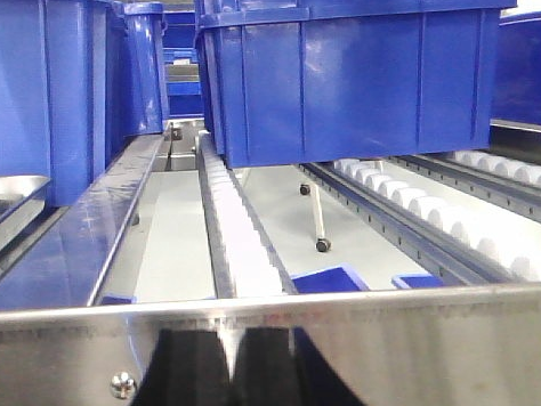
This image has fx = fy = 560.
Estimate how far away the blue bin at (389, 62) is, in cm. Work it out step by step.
Real span ≈ 33.5 cm
Opposite edges: (207, 62), (493, 62)
Span in the image = 493 - 207 = 286 px
Depth = focal length * real span / span in the image = 560 * 33.5 / 286 = 65.6 cm
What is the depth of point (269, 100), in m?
0.656
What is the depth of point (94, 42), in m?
0.472
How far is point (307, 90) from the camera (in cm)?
65.7
